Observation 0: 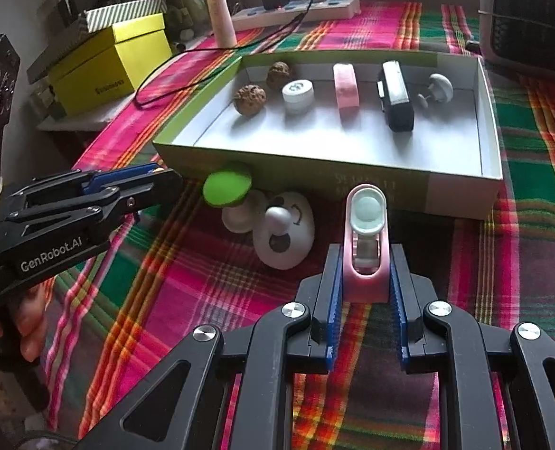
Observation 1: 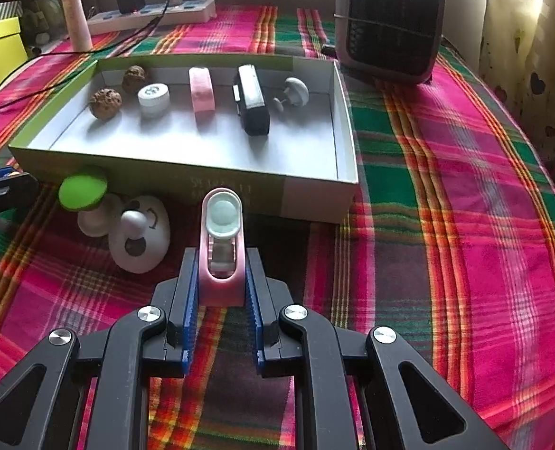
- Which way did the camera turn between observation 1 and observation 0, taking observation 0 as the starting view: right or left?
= right
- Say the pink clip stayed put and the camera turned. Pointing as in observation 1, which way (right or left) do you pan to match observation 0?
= left
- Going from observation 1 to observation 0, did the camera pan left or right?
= left
